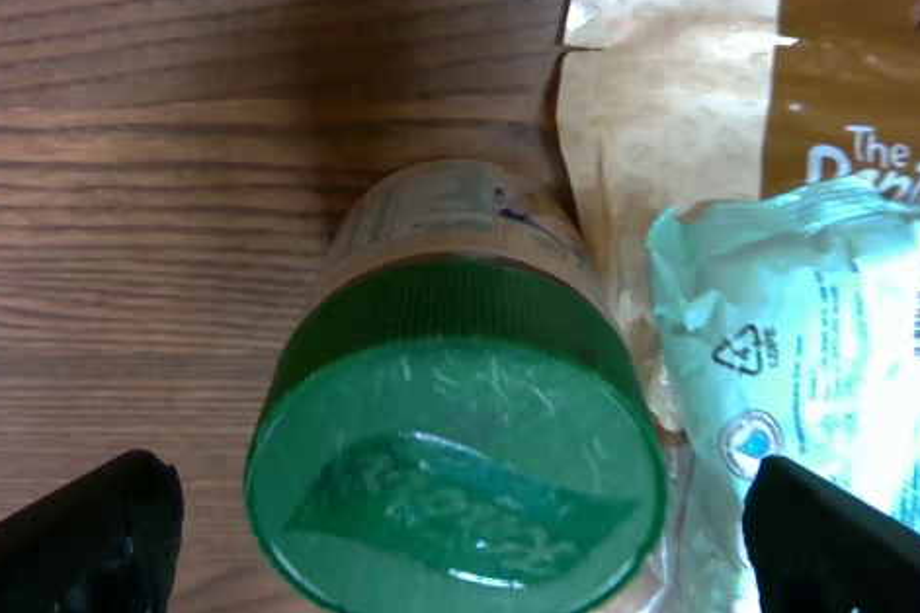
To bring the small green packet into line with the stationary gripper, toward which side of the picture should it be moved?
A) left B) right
A)
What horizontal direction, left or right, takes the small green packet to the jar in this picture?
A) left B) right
A)
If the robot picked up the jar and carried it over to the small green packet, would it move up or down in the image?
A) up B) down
A)
